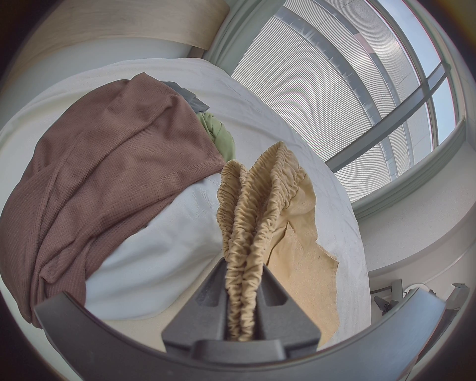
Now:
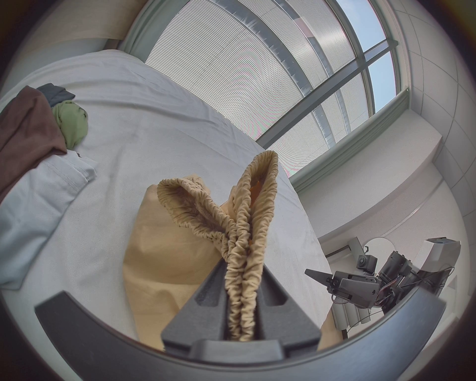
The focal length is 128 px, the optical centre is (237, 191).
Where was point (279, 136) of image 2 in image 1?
[347, 161]
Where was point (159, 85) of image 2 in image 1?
[253, 104]
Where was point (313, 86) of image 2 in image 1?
[383, 114]
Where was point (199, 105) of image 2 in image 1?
[284, 126]
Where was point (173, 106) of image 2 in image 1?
[272, 129]
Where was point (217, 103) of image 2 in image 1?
[293, 123]
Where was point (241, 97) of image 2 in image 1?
[317, 120]
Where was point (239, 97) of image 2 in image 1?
[315, 119]
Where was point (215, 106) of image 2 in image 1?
[291, 126]
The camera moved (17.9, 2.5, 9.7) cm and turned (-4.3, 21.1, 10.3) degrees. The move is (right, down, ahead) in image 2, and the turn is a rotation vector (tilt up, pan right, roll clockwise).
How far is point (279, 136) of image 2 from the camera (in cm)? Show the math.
Same point in image 1: (347, 161)
Lens distortion: too large to triangulate
Depth by eye ≈ 128.2 cm
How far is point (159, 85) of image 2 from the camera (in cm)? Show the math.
Same point in image 1: (253, 104)
Lens distortion: too large to triangulate
Depth by eye ≈ 50.0 cm
